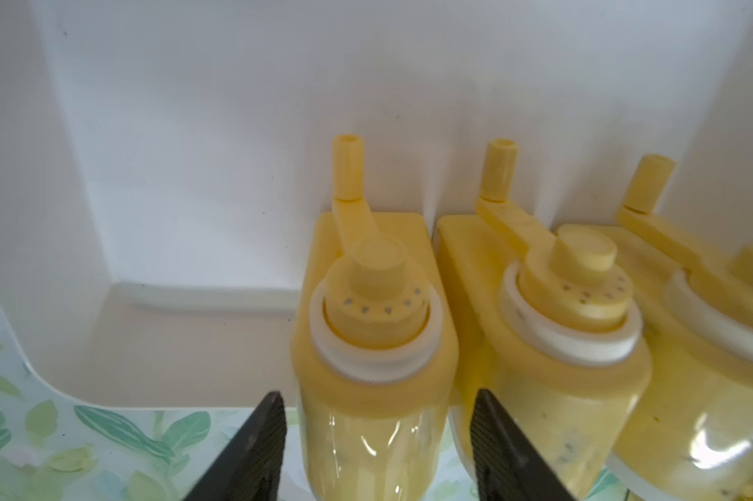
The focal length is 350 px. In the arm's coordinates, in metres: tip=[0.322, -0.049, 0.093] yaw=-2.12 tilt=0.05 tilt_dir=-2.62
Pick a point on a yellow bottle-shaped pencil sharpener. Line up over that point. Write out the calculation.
Yellow bottle-shaped pencil sharpener: at (374, 346)
Where the gripper would land: (383, 413)
Offset right in the image ≈ -0.002 m
Offset up in the image ≈ 0.027 m
Image right, in the arm's axes = (cos(yaw), sin(yaw)) = (cos(-2.12), sin(-2.12)) = (-0.522, -0.853)
Image up, in the arm's axes = (-sin(yaw), cos(yaw)) = (0.853, -0.522)
Move = offset right × image right + offset up × image up = -0.002 × (-0.522, -0.853) + 0.027 × (0.853, -0.522) = (0.024, -0.012) m
Goal = tip + move = (0.322, -0.049) + (0.024, -0.012) = (0.346, -0.061) m
Length of the move = √(0.024² + (-0.012)²) = 0.027 m
Already lined up (within 0.02 m)? 0.027 ≥ 0.02, so no
